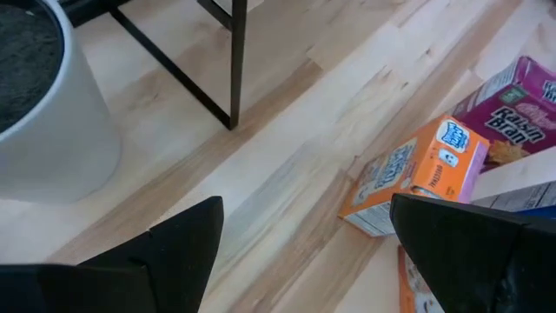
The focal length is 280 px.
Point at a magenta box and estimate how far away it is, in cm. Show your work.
Position in the image: (506, 111)
Edge pixels: (494, 76), (535, 152)
Apparent size = √((535 − 494)² + (152 − 76)²) = 86 px
True size ≈ 8.1 cm
Depth = focal length × true size / apparent size = 280 × 8.1 / 86 = 26.4 cm
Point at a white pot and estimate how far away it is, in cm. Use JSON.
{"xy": [61, 143], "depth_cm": 16.5}
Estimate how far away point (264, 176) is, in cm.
29.3
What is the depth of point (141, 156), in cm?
27.8
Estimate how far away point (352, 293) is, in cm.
26.9
